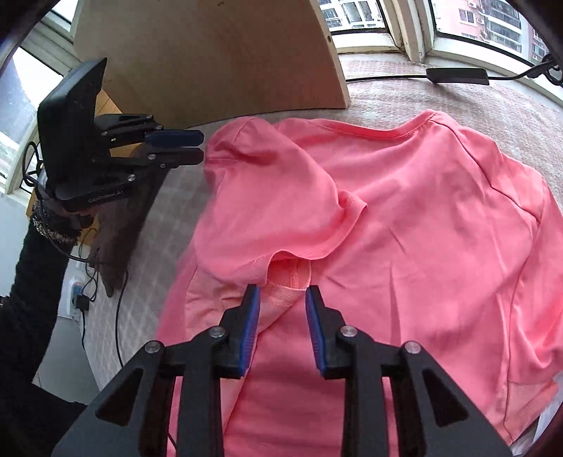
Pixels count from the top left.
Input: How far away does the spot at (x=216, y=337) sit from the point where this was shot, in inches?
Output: Around 2.9 inches.
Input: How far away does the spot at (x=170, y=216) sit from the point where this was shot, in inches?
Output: Around 10.5 inches.
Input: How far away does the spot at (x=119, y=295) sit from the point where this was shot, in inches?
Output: Around 11.5 inches.
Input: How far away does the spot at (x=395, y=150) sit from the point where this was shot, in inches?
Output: Around 5.8 inches.
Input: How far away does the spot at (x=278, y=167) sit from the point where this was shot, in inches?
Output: Around 7.2 inches.
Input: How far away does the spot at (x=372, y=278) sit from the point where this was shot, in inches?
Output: Around 5.0 inches.
